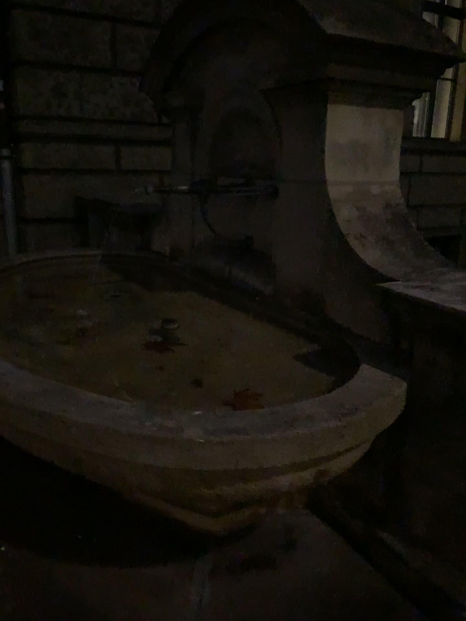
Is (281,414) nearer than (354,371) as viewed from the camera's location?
Yes

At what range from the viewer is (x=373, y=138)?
7.02ft

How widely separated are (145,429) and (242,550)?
0.96 m

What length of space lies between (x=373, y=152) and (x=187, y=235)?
58.7 inches

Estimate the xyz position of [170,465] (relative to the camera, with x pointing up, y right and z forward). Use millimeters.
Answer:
(-408, -156, 1304)

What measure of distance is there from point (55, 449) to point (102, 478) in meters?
0.16

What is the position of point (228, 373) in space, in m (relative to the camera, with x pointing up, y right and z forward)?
(-0.41, -0.02, 3.06)

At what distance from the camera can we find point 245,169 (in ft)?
8.93

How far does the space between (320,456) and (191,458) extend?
0.37 m

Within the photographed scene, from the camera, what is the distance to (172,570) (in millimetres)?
1866

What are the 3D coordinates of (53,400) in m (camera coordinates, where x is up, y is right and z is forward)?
(-0.27, -0.49, 1.43)

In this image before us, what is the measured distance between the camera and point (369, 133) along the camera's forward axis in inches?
83.5

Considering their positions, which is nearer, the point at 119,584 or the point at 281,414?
the point at 281,414

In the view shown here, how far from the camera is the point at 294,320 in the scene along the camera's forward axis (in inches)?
91.8

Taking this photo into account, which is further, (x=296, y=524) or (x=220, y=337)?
(x=220, y=337)

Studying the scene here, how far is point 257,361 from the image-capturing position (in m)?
2.74

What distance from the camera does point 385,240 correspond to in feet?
6.72

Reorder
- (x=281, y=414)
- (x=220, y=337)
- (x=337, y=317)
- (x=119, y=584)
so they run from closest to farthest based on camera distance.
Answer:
(x=281, y=414) < (x=119, y=584) < (x=337, y=317) < (x=220, y=337)

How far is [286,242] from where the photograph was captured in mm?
2328

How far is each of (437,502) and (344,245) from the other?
3.12 ft

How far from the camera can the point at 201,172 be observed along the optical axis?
3057 mm

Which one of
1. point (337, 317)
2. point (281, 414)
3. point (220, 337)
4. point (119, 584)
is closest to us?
point (281, 414)

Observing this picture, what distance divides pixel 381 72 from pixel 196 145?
4.38 feet
